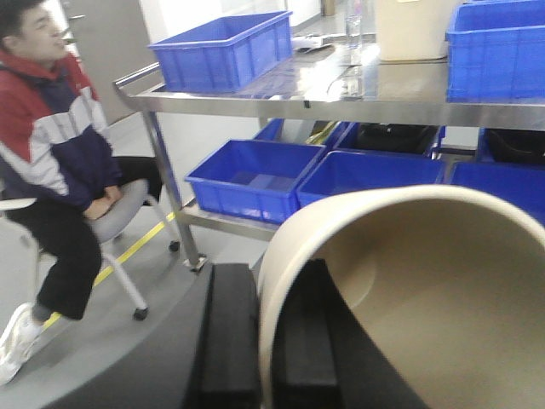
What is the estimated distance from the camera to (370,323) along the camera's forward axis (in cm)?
17.1

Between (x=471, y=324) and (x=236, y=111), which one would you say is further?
(x=236, y=111)

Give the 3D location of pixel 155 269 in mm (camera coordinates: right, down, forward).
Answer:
(-541, 411, 2068)

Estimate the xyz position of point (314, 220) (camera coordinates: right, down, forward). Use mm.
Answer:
(13, 9, 107)

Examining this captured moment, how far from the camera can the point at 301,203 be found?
1405 mm

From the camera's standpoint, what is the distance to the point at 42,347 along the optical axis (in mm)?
1775

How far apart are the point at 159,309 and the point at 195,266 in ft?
0.775

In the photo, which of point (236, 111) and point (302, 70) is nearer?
point (236, 111)

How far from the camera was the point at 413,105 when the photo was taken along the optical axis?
1.007 meters

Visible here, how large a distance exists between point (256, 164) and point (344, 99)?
0.792 meters

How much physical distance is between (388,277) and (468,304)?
39mm

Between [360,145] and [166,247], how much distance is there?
1.151 metres

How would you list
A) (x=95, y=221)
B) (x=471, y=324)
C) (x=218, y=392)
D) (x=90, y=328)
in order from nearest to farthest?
(x=218, y=392)
(x=471, y=324)
(x=95, y=221)
(x=90, y=328)

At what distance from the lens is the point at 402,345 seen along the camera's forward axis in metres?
0.154

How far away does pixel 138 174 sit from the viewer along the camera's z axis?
192.1cm

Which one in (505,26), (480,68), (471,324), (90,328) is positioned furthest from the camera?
(90,328)

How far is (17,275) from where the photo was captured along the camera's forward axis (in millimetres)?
2250

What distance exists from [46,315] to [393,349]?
1.721 meters

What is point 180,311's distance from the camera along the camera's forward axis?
3.56 inches

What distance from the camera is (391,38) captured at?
1.343m

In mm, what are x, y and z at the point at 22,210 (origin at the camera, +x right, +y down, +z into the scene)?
(-906, 92, 1572)

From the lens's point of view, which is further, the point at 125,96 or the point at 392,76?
the point at 125,96

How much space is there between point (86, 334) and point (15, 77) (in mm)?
1070
